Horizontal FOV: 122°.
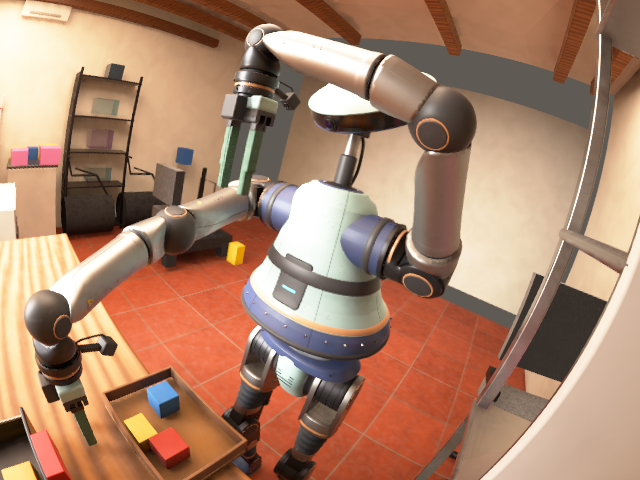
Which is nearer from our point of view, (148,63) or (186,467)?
(186,467)

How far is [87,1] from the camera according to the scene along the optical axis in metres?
1.817

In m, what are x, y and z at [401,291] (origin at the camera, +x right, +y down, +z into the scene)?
(1.048, 0.662, 3.740)

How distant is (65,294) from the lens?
0.899 ft

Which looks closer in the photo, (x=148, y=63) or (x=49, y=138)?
(x=49, y=138)

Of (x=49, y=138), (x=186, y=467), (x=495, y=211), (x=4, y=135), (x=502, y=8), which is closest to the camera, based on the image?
(x=186, y=467)

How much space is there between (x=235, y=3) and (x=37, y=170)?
2833 millimetres

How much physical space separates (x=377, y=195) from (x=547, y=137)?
2.935 m

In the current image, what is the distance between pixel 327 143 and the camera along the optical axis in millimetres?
5349

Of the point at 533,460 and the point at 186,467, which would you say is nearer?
the point at 533,460

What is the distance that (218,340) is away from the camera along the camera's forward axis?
1999 mm

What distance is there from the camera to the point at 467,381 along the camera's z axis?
215.0 cm

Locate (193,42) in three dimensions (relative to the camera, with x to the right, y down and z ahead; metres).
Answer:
(-1.742, -2.719, 3.275)

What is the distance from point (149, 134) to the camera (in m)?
3.390

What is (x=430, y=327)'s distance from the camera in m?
2.968

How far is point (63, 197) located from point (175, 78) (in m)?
2.112

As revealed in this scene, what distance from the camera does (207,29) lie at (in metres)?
3.332

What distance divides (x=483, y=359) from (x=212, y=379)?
8.099 feet

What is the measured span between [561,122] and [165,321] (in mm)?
5323

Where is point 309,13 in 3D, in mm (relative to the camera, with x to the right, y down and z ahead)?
(-120, -2584, 2763)

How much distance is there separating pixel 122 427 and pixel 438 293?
584mm

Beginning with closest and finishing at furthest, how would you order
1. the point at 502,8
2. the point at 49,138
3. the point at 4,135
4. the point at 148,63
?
1. the point at 502,8
2. the point at 4,135
3. the point at 49,138
4. the point at 148,63

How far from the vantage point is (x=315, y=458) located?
4.179 ft
